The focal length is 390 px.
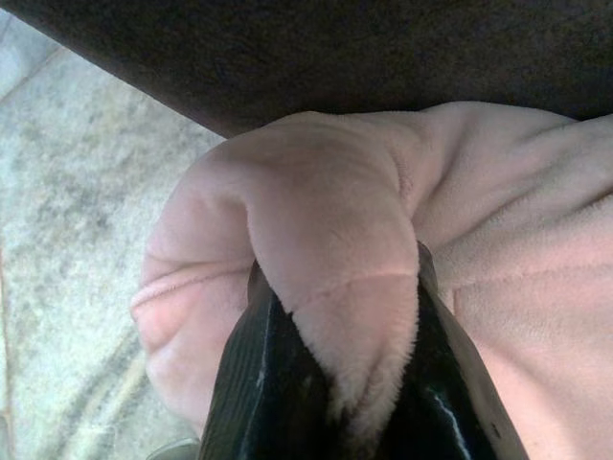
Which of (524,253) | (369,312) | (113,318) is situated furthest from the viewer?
(113,318)

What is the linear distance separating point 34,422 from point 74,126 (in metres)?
0.35

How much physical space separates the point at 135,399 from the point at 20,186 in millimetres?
295

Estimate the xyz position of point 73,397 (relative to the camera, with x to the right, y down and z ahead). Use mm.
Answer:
(-266, 193, 433)

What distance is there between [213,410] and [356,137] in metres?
0.07

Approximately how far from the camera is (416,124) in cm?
10.6

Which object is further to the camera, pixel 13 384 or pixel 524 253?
pixel 13 384

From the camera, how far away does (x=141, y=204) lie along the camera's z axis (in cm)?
43.7

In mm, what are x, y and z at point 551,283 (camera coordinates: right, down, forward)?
(60, 14, 93)

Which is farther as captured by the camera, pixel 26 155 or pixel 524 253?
pixel 26 155

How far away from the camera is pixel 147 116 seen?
0.45 m

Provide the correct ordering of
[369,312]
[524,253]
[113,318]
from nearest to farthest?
[369,312], [524,253], [113,318]

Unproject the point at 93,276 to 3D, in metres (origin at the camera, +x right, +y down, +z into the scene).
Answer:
(-0.246, 0.057, 0.440)

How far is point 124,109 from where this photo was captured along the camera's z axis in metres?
0.45

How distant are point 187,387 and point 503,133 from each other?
112 mm

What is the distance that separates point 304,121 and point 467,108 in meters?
0.05

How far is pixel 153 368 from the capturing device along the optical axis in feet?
0.37

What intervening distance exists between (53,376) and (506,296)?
1.672ft

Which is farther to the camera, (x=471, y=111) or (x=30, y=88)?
(x=30, y=88)

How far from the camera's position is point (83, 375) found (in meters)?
0.43

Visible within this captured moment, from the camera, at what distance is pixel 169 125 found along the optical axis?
0.44 meters

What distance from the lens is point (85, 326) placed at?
437mm

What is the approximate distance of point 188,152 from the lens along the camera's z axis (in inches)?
17.02
